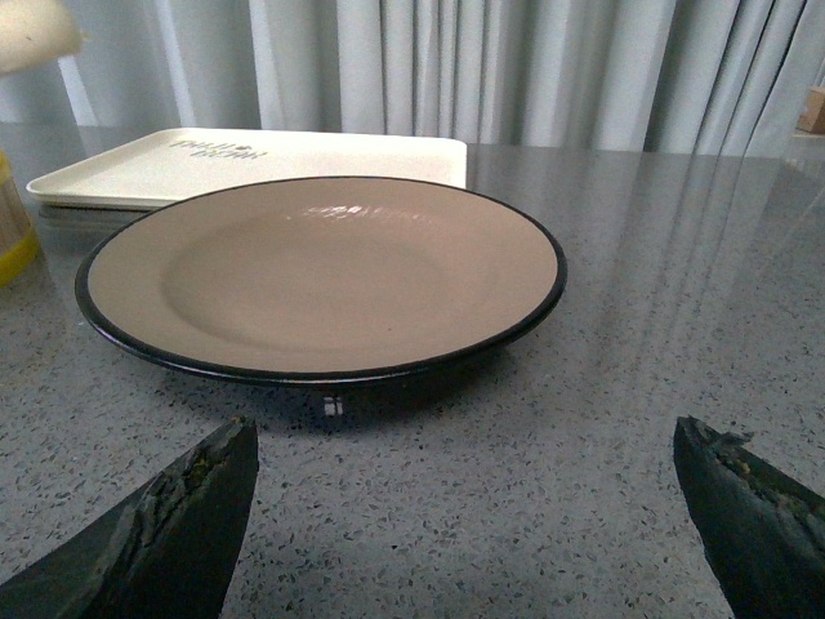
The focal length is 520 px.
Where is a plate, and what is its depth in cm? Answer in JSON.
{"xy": [337, 280], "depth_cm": 28.0}
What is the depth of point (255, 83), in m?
0.694
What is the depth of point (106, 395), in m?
0.226
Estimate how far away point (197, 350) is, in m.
0.175
